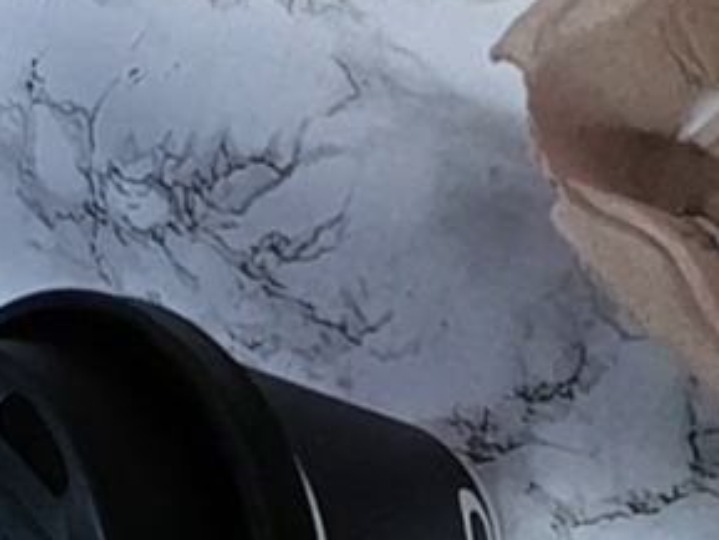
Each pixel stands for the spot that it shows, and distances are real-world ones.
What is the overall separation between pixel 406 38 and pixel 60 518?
0.175m

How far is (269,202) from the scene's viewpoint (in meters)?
0.245

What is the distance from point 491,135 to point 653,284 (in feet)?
0.280

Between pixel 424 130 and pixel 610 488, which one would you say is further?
pixel 424 130

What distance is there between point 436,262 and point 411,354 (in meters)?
0.024

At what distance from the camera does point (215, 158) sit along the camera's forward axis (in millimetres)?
259

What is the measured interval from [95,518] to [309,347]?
0.140m

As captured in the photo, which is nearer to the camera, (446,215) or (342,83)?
(446,215)

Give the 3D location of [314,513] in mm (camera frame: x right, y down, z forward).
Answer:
(-5, 31, 105)

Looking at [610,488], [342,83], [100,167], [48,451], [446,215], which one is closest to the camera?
[48,451]

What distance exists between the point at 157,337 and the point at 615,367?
11.4 cm

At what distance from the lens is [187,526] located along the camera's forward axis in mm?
96

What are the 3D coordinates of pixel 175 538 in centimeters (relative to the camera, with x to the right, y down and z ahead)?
(-2.1, 3.1, 9.4)

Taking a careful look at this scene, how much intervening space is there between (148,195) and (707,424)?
0.599 feet

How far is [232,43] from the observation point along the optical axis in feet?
0.873

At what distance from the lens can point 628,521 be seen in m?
0.177

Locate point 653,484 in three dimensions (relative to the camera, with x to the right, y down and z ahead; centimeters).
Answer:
(6.4, 4.6, 17.6)

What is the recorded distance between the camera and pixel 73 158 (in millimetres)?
295

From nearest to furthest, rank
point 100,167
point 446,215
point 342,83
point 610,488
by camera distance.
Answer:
point 610,488, point 446,215, point 342,83, point 100,167

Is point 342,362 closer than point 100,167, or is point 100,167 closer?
point 342,362

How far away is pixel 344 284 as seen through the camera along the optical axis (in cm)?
22.6

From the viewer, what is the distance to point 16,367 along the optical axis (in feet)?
0.327

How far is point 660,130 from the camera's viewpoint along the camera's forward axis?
182 millimetres
